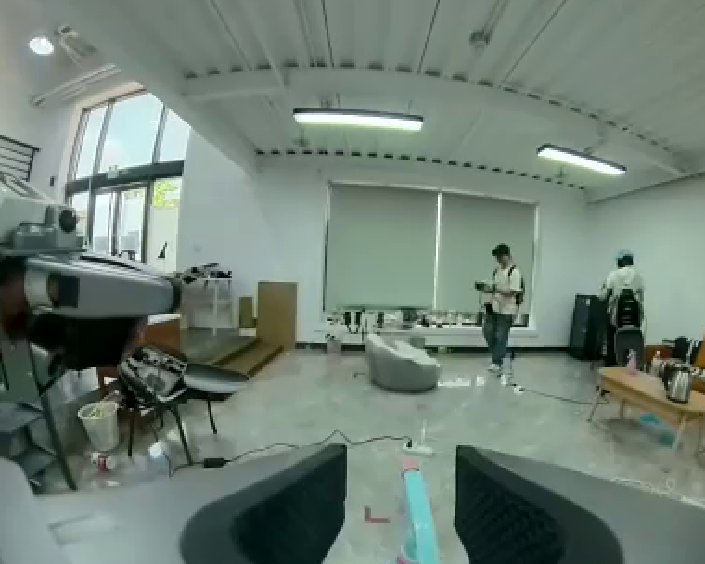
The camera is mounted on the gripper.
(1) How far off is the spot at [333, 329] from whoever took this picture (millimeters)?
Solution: 4374 mm
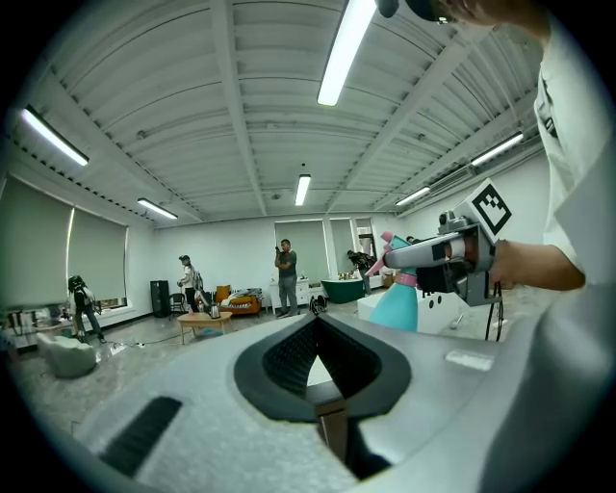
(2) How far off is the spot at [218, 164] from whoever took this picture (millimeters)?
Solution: 1960 mm
